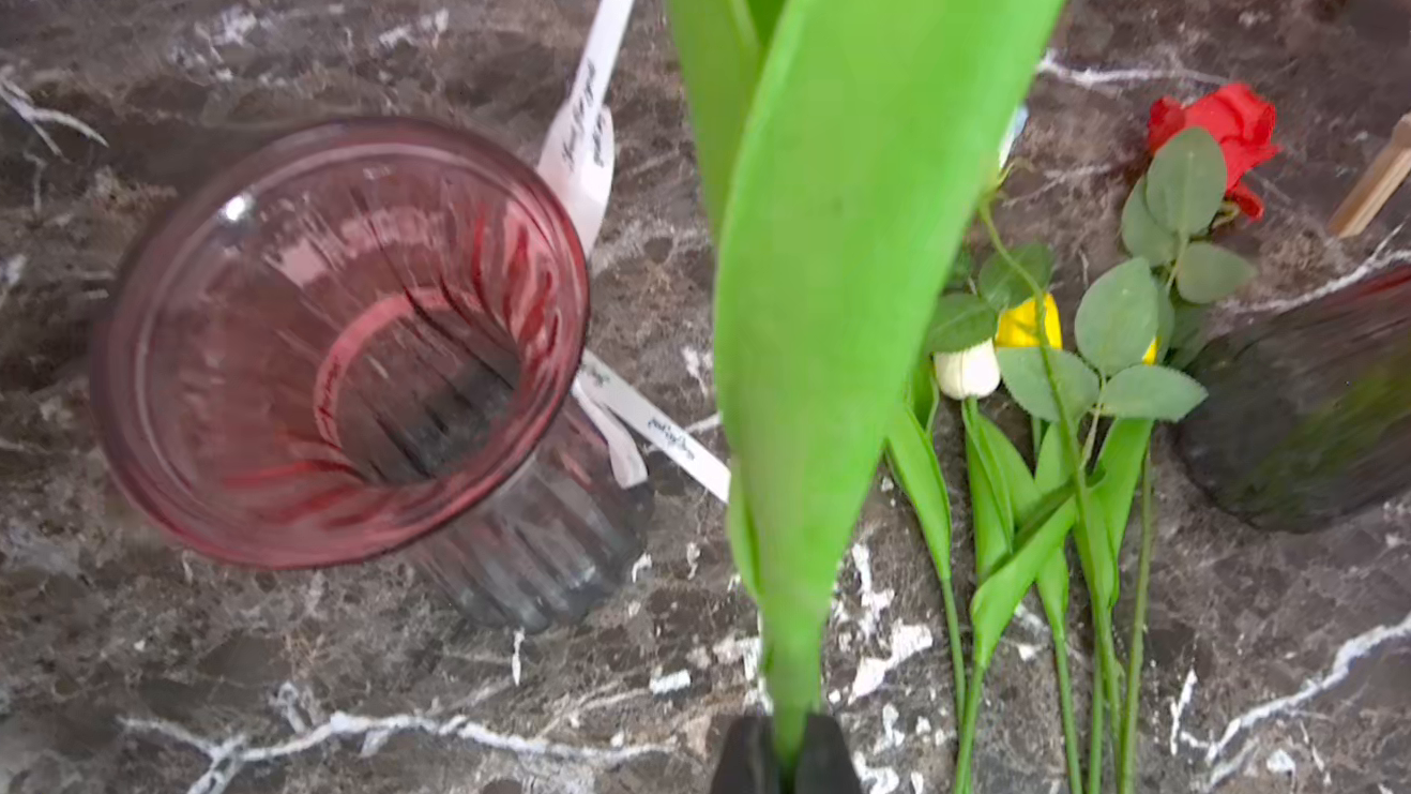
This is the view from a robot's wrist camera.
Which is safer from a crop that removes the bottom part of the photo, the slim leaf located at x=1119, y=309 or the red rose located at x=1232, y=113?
the red rose

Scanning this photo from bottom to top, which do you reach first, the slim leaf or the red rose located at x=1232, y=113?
the slim leaf

